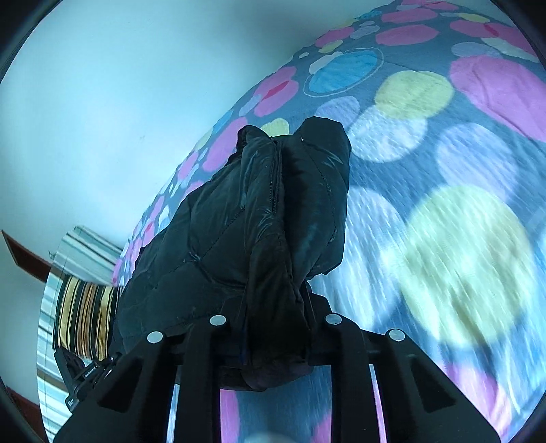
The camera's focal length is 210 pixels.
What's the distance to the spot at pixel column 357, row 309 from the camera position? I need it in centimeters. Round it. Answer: Approximately 13 centimeters
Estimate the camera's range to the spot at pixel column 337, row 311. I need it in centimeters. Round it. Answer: Approximately 14 centimeters
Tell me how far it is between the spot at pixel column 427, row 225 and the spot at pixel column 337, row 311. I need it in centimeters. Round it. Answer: Approximately 9 centimeters
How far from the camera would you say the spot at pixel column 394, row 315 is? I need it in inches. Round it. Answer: Approximately 4 inches
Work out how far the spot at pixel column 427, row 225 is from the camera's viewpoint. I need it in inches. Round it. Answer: Approximately 5 inches
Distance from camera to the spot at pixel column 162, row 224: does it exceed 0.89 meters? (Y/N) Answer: N
